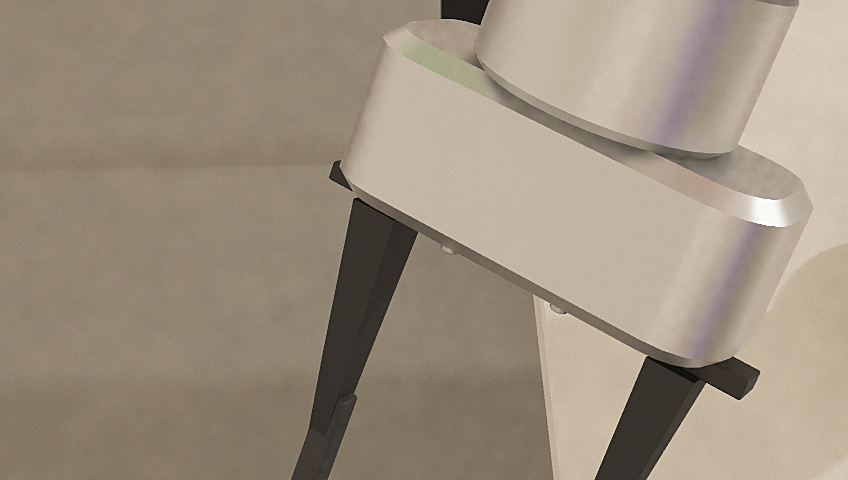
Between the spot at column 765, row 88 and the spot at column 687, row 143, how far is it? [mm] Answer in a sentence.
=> The estimated distance from the spot at column 765, row 88 to the spot at column 687, row 143 is 611 mm.
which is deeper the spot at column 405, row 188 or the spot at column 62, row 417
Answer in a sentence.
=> Comparing the spot at column 405, row 188 with the spot at column 62, row 417, the object at greater depth is the spot at column 62, row 417.
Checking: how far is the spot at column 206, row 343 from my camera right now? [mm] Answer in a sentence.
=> The spot at column 206, row 343 lies at roughly 1703 mm from the camera.
